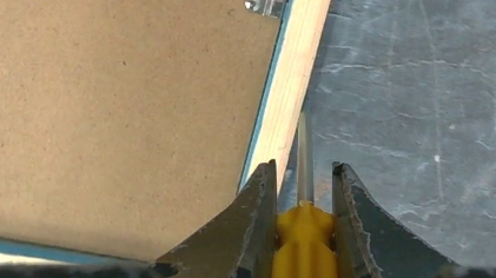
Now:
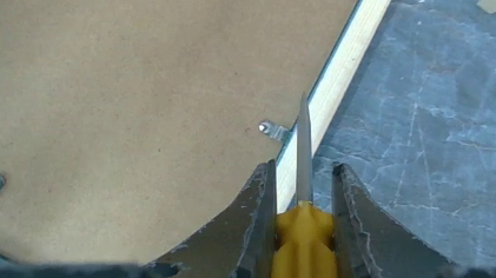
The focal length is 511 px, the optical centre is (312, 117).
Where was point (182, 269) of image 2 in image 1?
on the gripper
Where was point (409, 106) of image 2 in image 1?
out of view
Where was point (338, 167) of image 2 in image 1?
on the gripper
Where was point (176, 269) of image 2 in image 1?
on the gripper
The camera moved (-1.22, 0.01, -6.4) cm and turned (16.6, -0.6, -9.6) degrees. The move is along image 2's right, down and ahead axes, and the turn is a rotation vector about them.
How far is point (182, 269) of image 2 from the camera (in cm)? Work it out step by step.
In image 1: it moves with the camera, so can't triangulate
Estimated depth ≈ 7.3 cm
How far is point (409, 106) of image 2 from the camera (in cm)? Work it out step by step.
In image 1: out of view, so can't triangulate
Estimated depth ≈ 30.3 cm
